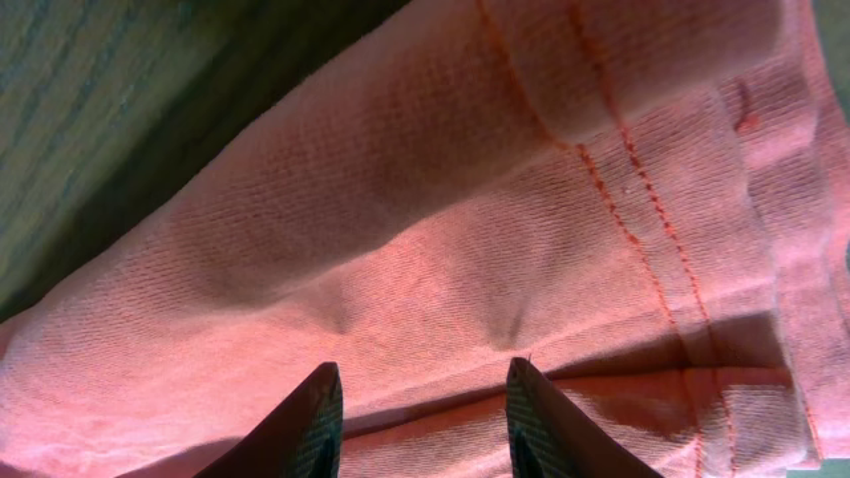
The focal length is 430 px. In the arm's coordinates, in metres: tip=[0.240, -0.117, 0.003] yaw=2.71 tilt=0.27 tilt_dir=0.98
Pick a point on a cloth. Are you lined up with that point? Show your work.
Cloth: at (403, 272)
Where the gripper would land: (422, 351)
Offset right in the image ≈ -0.005 m
Offset up in the image ≈ 0.024 m
Image right, in the arm's axes = (cos(yaw), sin(yaw)) = (cos(2.71), sin(2.71)) = (-0.908, 0.418)
Image up, in the arm's axes = (-sin(yaw), cos(yaw)) = (-0.418, -0.908)
Move = offset right × image right + offset up × image up = -0.005 × (-0.908, 0.418) + 0.024 × (-0.418, -0.908) = (-0.005, -0.024) m
Target = tip + move = (0.240, -0.117) + (-0.005, -0.024) = (0.235, -0.141) m
Length of the move = √((-0.005)² + (-0.024)²) = 0.025 m
Lined up (within 0.02 m)? 0.025 ≥ 0.02, so no
